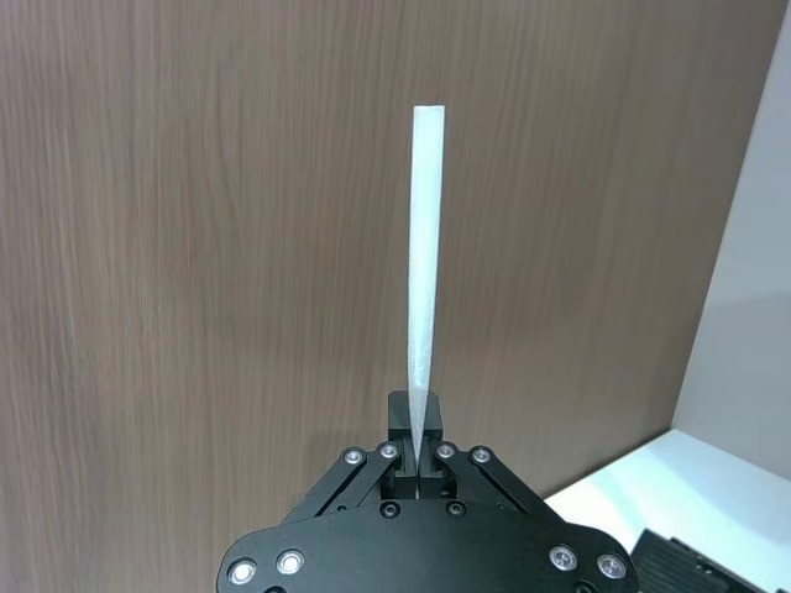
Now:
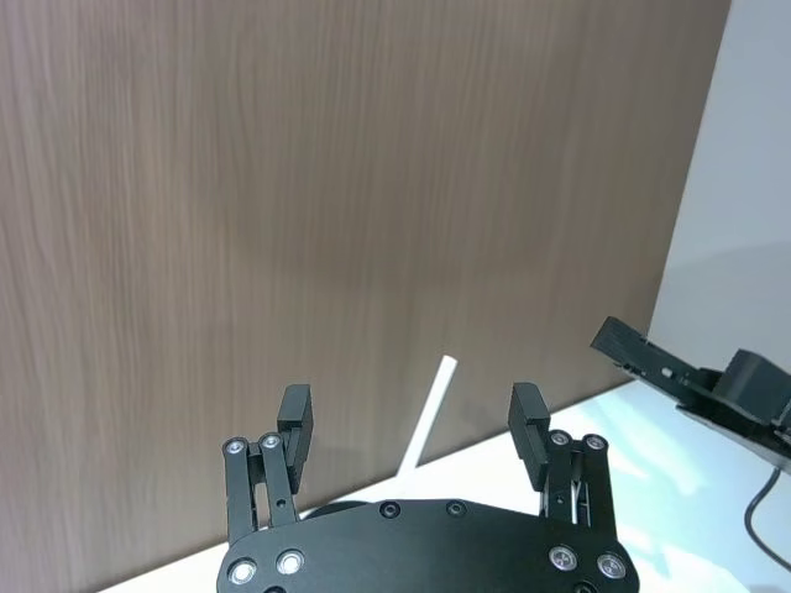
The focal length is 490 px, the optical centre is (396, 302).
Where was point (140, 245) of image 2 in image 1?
[86, 341]
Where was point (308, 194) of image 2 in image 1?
[309, 261]
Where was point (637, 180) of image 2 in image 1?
[679, 218]
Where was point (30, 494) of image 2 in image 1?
out of view
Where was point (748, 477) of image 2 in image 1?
out of view
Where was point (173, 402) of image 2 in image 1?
[135, 527]
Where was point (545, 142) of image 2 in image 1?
[586, 181]
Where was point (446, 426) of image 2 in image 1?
hidden
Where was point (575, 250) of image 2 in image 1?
[612, 298]
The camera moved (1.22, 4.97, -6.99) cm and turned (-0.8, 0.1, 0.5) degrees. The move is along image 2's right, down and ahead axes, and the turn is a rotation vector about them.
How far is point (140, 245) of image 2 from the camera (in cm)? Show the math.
In image 1: (86, 341)
Lens distortion: small
Without the rotation = (86, 341) rotated by (0.8, -0.1, -0.5) degrees = (85, 337)
Parallax in y = 337 - 245 = 92 px
Pixels from centre = 337 - 302 = 35 px
Depth = (focal length * move down - pixels from centre * move ahead) / parallax = (490 * 4.97 - 35 * (-6.99)) / 92 = (2435.3 - (-244.65)) / 92 = 2679.95 / 92 = 29.1 cm
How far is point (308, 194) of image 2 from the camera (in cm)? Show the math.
In image 1: (309, 261)
Lens distortion: small
Without the rotation = (309, 261) rotated by (0.8, -0.1, -0.5) degrees = (308, 255)
Parallax in y = 255 - 194 = 61 px
Pixels from centre = 255 - 302 = -47 px
Depth = (focal length * move down - pixels from centre * move ahead) / parallax = (490 * 4.97 - (-47) * (-6.99)) / 61 = (2435.3 - 328.53) / 61 = 2106.77 / 61 = 34.5 cm
